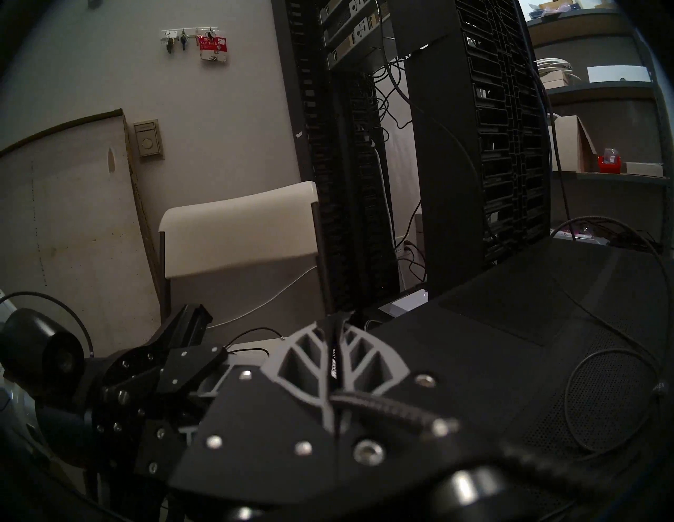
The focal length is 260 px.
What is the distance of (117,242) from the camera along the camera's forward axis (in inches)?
26.56

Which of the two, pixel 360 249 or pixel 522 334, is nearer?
pixel 522 334

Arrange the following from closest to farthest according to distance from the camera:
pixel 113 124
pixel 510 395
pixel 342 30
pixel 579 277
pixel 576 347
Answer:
pixel 510 395 → pixel 576 347 → pixel 579 277 → pixel 113 124 → pixel 342 30

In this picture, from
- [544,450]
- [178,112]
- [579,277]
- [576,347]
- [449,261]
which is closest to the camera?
[544,450]

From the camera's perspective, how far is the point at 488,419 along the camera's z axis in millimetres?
160

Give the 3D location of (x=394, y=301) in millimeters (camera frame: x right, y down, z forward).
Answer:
(258, 201, 1076)

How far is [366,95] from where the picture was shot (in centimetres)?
101.7

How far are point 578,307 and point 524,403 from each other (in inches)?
7.14

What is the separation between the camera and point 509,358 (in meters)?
0.213

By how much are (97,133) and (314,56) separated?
784mm

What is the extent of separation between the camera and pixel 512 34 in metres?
0.404

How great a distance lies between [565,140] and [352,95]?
937 millimetres

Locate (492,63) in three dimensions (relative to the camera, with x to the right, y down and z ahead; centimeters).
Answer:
(28.2, -34.0, 38.5)

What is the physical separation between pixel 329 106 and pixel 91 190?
0.848 m

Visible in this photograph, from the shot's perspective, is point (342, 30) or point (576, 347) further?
point (342, 30)

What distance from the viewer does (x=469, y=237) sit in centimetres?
44.0

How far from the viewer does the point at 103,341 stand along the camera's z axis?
66.0cm

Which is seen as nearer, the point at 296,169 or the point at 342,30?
the point at 342,30

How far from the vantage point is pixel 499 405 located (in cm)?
16.9

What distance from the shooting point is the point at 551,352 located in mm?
204

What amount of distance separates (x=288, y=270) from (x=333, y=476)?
1.101 m

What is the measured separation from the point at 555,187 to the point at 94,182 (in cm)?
181.7

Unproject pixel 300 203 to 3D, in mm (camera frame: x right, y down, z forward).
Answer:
(-94, -141, 703)
